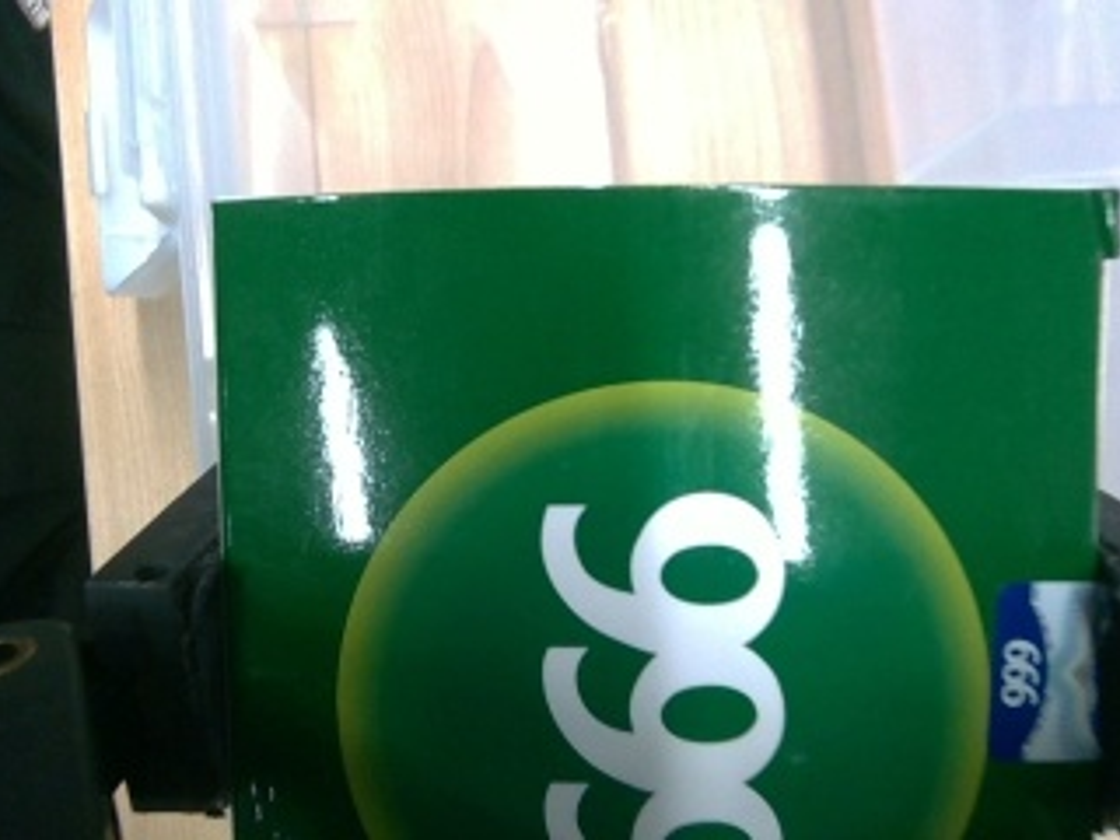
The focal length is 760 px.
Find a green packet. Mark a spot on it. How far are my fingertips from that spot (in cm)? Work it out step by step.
Where the fingertips would meet: pixel (615, 463), depth ≈ 11.2 cm
Green packet: pixel (663, 432), depth ≈ 6.5 cm
Ahead = object depth - fingertip depth = 6.5 - 11.2 = -4.7 cm
Right of the fingertips ≈ 0.0 cm
Down from the fingertips ≈ -0.5 cm
Total distance = √(ahead² + right² + down²) = √((-4.7)² + 0.0² + (-0.5)²) = 4.7 cm
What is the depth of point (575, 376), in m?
0.066
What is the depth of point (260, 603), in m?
0.069
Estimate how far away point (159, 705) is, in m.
0.066
